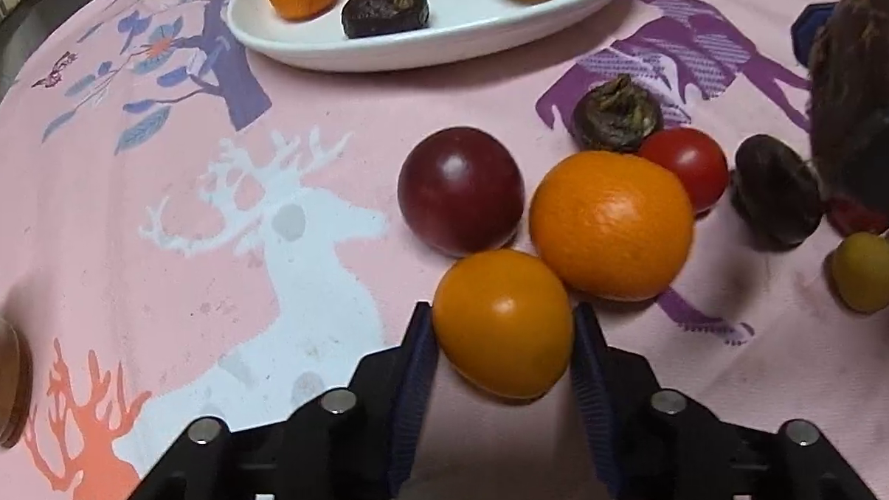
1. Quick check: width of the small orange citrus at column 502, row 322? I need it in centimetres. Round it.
roughly 4cm
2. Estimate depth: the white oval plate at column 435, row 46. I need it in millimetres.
roughly 166mm
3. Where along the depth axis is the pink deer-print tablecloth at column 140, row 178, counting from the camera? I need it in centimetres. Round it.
roughly 18cm
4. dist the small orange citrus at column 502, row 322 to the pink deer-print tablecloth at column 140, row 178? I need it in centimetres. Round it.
roughly 20cm
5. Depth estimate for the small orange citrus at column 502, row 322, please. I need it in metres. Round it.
roughly 0.10m
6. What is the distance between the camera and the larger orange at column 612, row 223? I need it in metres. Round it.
roughly 0.11m
